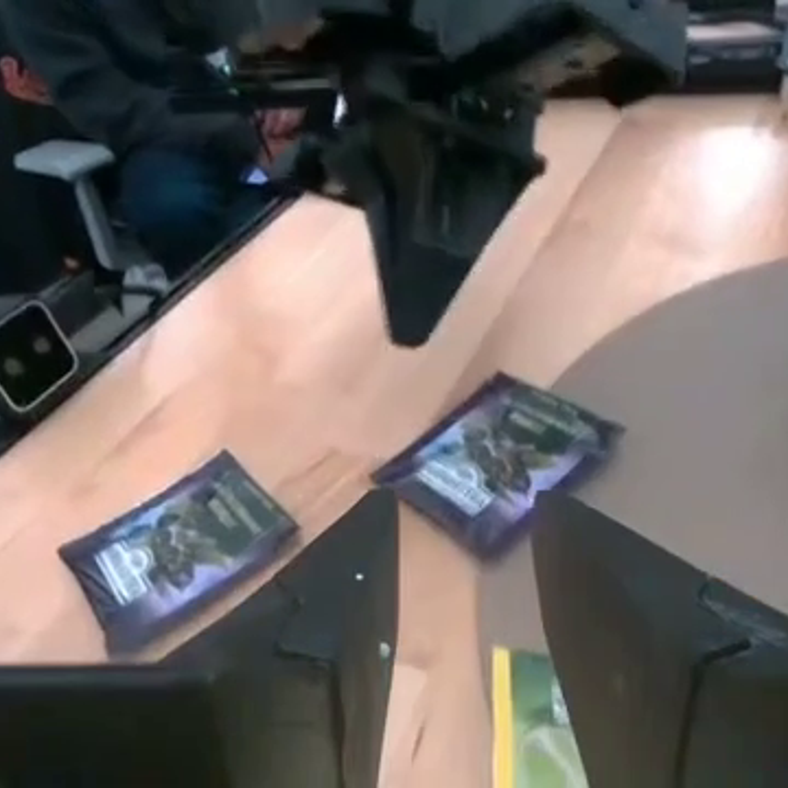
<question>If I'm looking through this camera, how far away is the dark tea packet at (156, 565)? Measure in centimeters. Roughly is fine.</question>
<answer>The camera is 26cm from the dark tea packet at (156, 565).</answer>
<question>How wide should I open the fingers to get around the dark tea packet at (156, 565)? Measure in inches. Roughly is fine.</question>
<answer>3in, roughly.</answer>
